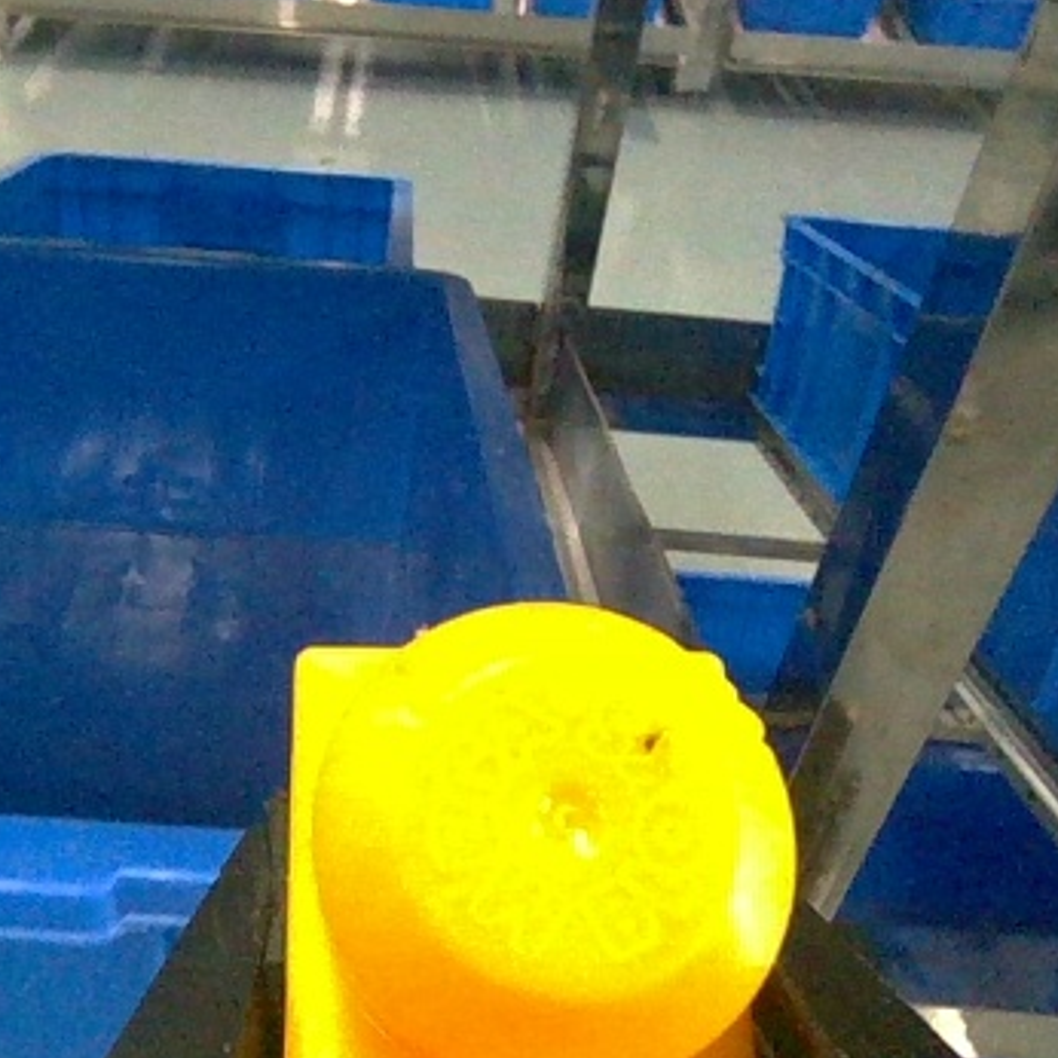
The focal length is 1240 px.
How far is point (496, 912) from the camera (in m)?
0.07
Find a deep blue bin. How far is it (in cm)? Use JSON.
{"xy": [59, 197], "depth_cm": 109.1}
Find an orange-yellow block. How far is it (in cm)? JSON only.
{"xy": [542, 860], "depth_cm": 6.6}
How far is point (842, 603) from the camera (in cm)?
37.4
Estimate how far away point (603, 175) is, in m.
1.02
